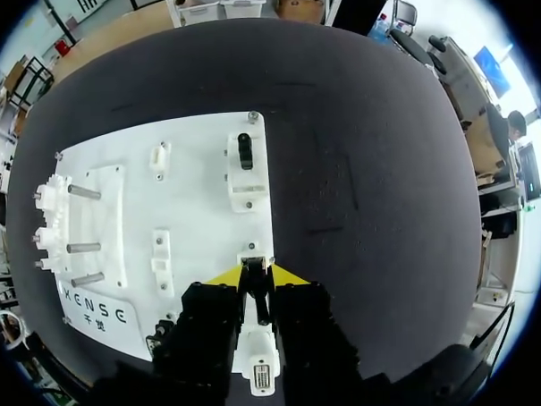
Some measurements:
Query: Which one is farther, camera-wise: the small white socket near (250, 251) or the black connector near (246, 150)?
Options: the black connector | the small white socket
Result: the small white socket
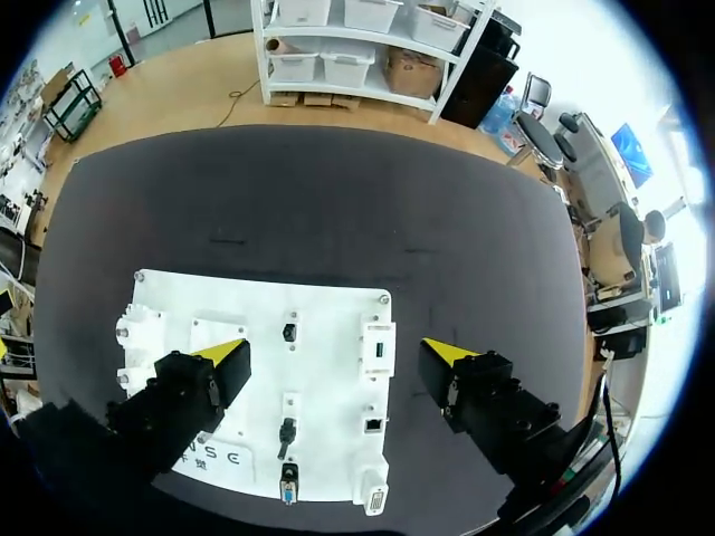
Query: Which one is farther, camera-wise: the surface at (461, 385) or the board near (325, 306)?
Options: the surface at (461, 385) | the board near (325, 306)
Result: the board near (325, 306)
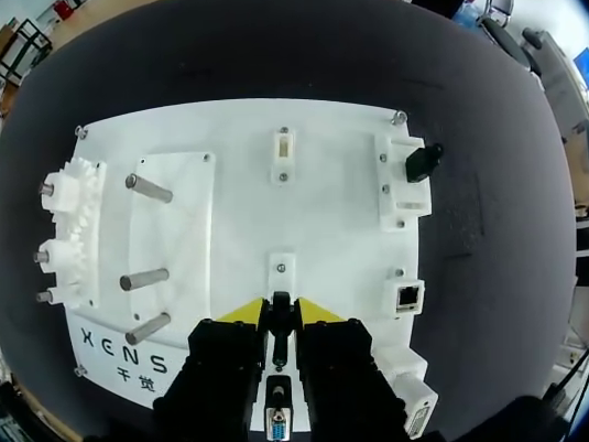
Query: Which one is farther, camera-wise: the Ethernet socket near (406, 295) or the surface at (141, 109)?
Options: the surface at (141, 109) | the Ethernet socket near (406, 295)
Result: the surface at (141, 109)
